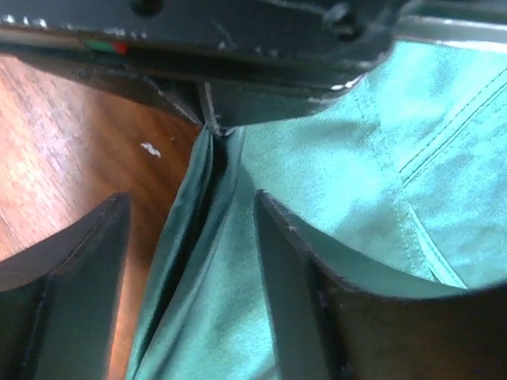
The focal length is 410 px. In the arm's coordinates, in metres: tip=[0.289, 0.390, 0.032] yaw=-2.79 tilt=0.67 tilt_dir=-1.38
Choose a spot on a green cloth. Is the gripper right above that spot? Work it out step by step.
Green cloth: pixel (402, 171)
Going straight down, the gripper lands at: (186, 189)
Offset right in the image ≈ 0.093 m
Offset up in the image ≈ 0.004 m
Image right, in the arm's axes = (cos(yaw), sin(yaw)) = (cos(-2.79), sin(-2.79)) = (-0.939, -0.344)
Image up, in the arm's axes = (-sin(yaw), cos(yaw)) = (0.344, -0.939)
Move = offset right * image right + offset up * image up = 0.093 * (-0.939, -0.344) + 0.004 * (0.344, -0.939) = (-0.086, -0.036) m
New position = tip + move = (0.289, 0.390) + (-0.086, -0.036) = (0.203, 0.354) m
Distance to move = sqrt((-0.086)^2 + (-0.036)^2) = 0.093 m
Lined up (within 0.02 m)? 0.093 >= 0.02, so no
